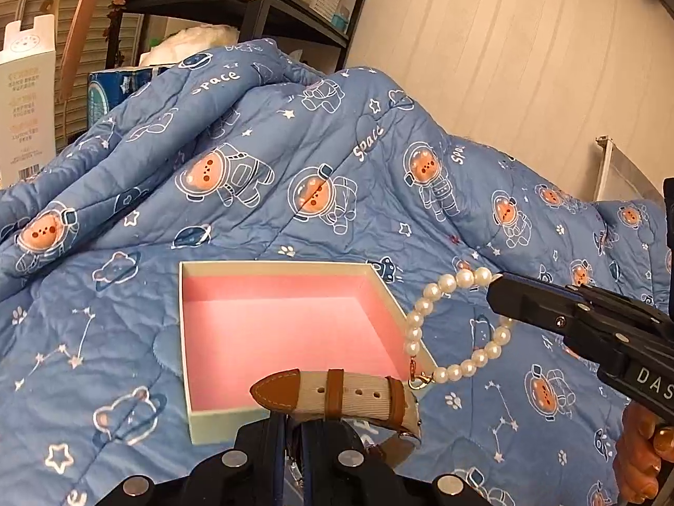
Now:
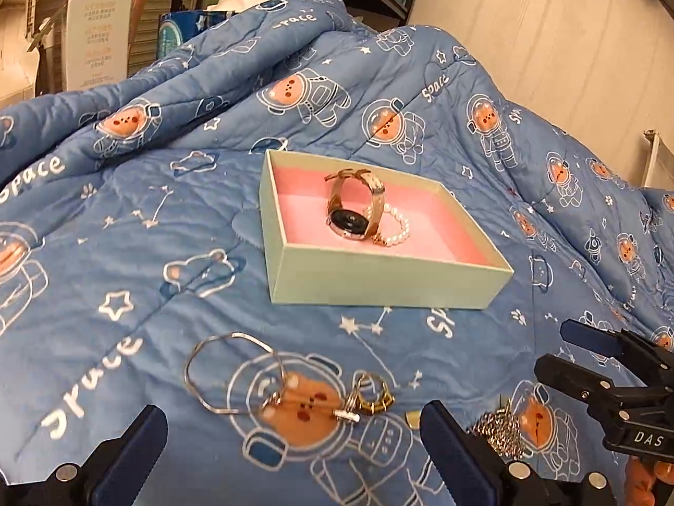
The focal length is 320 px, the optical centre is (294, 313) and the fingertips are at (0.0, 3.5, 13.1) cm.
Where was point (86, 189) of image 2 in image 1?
[16, 314]
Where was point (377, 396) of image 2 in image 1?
out of view
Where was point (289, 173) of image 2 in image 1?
[205, 282]
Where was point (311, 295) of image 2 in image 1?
[228, 432]
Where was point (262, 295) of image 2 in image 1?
[183, 436]
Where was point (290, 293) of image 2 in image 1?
[206, 436]
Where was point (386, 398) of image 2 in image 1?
out of view
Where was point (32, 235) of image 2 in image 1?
out of view
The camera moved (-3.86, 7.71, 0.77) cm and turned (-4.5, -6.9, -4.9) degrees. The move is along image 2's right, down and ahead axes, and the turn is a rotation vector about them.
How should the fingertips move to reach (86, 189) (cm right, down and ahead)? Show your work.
Same point in image 1: (16, 314)
Lens distortion: too large to triangulate
Estimated depth ~ 23.6 cm
Right of the camera ~ -19.4 cm
Down from the camera ~ -11.6 cm
From the fingertips = (right, down, depth) - fingertips = (-19.4, -11.6, 23.6) - (0.0, 3.5, 13.1) = (-19.4, -15.1, 10.5) cm
Would closing now pinch that exact spot? no
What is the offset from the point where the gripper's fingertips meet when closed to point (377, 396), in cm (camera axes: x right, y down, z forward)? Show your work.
Same point in image 1: out of view, so can't triangulate
Estimated depth ~ 17.8 cm
Right of the camera ~ 4.9 cm
Down from the camera ~ 4.8 cm
From the fingertips = (right, down, depth) - fingertips = (4.9, 4.8, 17.8) - (0.0, 3.5, 13.1) = (4.9, 1.3, 4.7) cm
Would closing now pinch that exact spot? no
